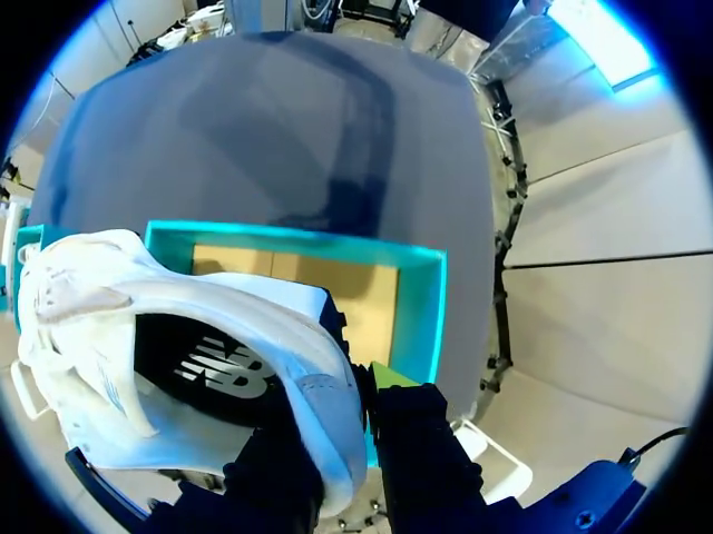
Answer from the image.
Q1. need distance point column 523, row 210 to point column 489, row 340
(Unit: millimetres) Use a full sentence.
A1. Going straight from point column 523, row 210 to point column 489, row 340 covers 948 millimetres.

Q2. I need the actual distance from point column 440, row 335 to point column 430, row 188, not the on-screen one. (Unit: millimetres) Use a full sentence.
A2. Point column 430, row 188 lies at a distance from point column 440, row 335 of about 298 millimetres.

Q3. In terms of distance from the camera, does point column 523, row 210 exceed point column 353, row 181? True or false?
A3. true

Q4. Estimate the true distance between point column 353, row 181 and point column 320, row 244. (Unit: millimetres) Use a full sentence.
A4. As the crow flies, point column 353, row 181 to point column 320, row 244 is 188 millimetres.

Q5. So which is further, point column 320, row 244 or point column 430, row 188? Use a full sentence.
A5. Ranking point column 320, row 244 and point column 430, row 188 by depth, the farther comes out as point column 430, row 188.

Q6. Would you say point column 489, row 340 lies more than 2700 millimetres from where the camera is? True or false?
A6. false

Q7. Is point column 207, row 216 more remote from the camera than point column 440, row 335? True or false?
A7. true

